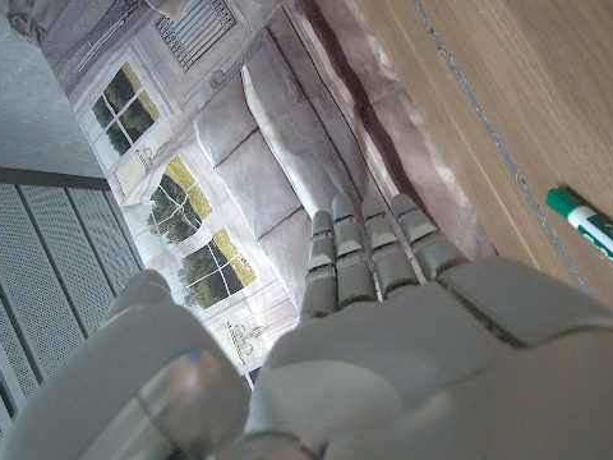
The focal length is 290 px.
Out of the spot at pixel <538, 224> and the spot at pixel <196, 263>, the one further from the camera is the spot at pixel <196, 263>.
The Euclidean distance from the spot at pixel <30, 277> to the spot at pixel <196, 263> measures ninety-four centimetres.
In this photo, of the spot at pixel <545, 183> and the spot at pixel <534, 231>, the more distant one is the spot at pixel <534, 231>.
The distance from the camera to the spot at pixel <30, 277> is one hundred twenty-five centimetres.
